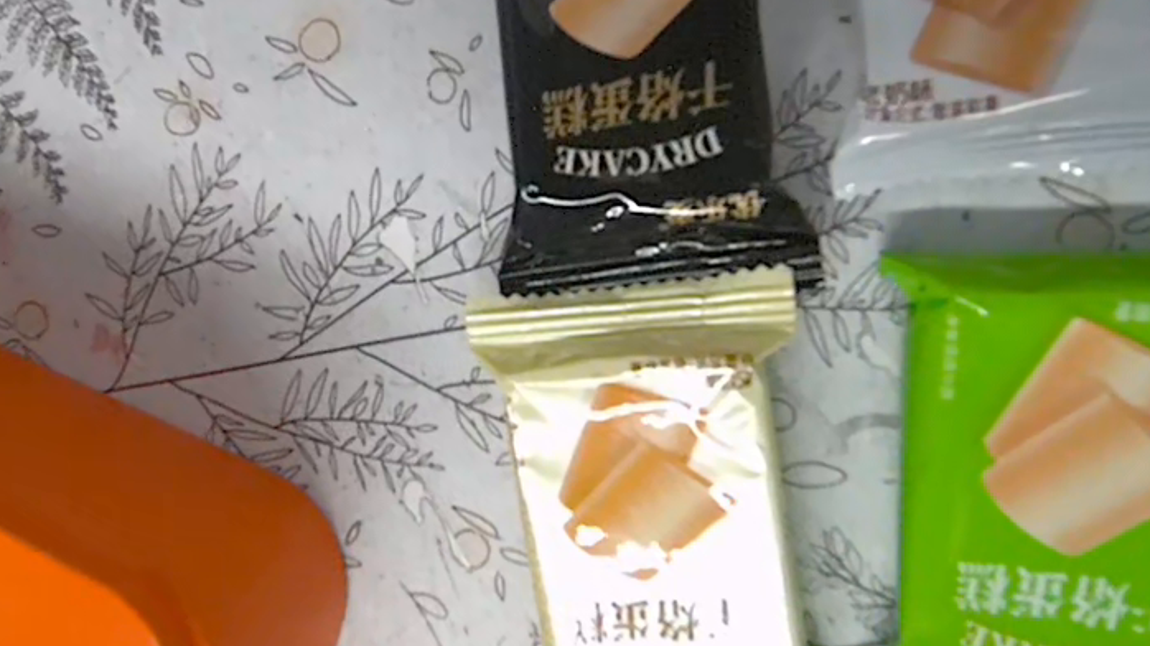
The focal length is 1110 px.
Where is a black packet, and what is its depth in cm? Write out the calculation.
Pixel: (651, 190)
Opposite edges: (501, 49), (760, 25)
Apparent span = sqrt((760 - 501)**2 + (49 - 25)**2) = 260 px
Real span ~ 4.2 cm
Distance from the camera = focal length * real span / apparent span = 1110 * 4.2 / 260 = 17.9 cm
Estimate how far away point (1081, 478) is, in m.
0.165
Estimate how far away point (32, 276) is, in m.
0.242
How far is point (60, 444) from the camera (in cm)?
20.8
